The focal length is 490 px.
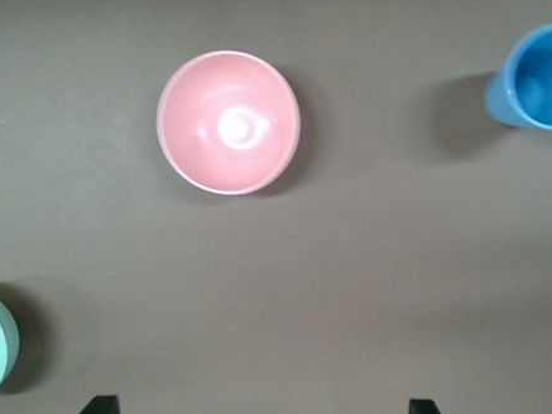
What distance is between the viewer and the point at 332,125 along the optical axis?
513 mm

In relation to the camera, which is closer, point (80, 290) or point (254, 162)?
point (254, 162)

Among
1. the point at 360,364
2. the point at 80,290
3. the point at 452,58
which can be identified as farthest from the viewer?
the point at 80,290

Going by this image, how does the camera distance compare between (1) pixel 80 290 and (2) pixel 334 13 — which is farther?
(1) pixel 80 290

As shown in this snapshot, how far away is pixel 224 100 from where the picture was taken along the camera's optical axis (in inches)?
20.02

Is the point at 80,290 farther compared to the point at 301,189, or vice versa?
the point at 80,290

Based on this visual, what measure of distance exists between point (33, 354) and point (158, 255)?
196 mm

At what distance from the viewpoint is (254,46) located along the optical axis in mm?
518

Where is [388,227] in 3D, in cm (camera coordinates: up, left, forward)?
(-2.2, -11.9, 51.2)

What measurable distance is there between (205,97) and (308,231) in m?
0.174

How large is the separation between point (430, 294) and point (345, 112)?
8.36 inches

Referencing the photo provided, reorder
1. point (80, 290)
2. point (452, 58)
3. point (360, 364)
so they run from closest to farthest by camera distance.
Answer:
point (452, 58) → point (360, 364) → point (80, 290)

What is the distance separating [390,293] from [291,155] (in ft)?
0.603

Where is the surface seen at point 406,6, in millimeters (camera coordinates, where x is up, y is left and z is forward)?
(202, -132, 496)

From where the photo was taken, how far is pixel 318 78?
511 millimetres

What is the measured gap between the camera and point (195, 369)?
55.0 centimetres

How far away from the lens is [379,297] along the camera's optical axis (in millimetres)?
518

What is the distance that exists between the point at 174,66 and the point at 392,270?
317 mm

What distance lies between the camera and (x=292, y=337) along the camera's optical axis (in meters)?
0.533

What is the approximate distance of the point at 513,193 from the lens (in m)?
0.494

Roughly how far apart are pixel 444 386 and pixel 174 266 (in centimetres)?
32.4

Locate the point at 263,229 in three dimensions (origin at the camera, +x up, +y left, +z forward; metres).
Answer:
(-0.024, 0.013, 0.530)

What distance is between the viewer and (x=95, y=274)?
1.829 feet
